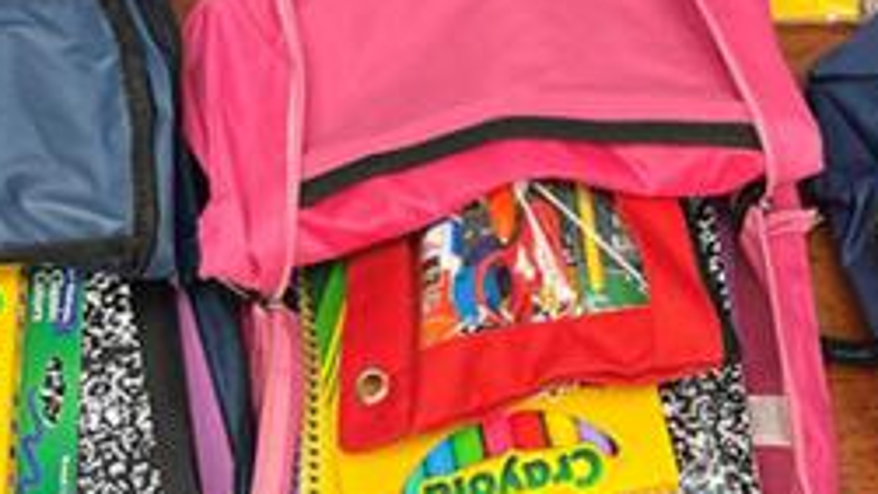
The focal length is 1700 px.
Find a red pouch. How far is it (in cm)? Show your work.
Location: (519, 310)
Edges: (341, 355), (694, 261)
Span in the image = √((694 - 341)² + (355 - 261)²) = 365 px
Real span ≈ 14.2 cm
Depth = focal length · real span / span in the image = 1700 · 14.2 / 365 = 66.1 cm
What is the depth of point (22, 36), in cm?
67.9
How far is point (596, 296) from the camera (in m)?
0.662
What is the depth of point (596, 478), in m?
0.666
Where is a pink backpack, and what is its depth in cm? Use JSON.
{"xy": [449, 110], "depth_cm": 65.3}
